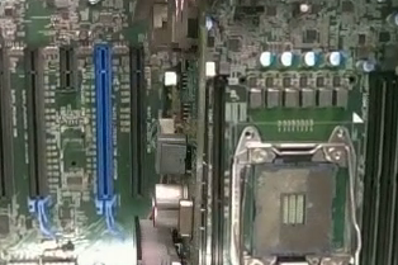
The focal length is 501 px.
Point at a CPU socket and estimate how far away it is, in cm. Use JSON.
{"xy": [294, 208], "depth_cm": 30.9}
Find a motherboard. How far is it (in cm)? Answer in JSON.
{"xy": [68, 68], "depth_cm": 28.9}
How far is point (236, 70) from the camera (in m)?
0.298
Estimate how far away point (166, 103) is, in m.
0.296
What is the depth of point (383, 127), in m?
0.302
